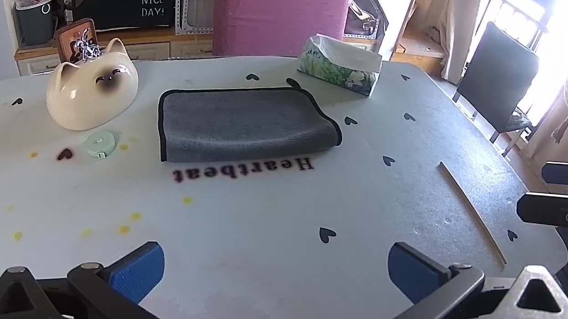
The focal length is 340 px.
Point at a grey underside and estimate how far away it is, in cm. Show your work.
Position in the image: (260, 122)
Opposite edges: (162, 128), (330, 121)
Size in the image = √((330 - 162)² + (128 - 121)²) = 168 px
Physical size ≈ 28.4 cm
Distance from the camera = focal length × physical size / size in the image = 340 × 28.4 / 168 = 57.5 cm
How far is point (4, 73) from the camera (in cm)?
153.7
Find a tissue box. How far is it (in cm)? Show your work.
Position in the image: (344, 65)
Opposite edges: (302, 50), (378, 77)
Size in the image = √((378 - 302)² + (77 - 50)²) = 81 px
Physical size ≈ 17.6 cm
Distance from the camera = focal length × physical size / size in the image = 340 × 17.6 / 81 = 73.9 cm
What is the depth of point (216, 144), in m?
0.510
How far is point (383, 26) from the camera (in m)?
2.174
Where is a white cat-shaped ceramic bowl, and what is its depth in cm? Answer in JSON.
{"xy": [86, 94], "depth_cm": 47.7}
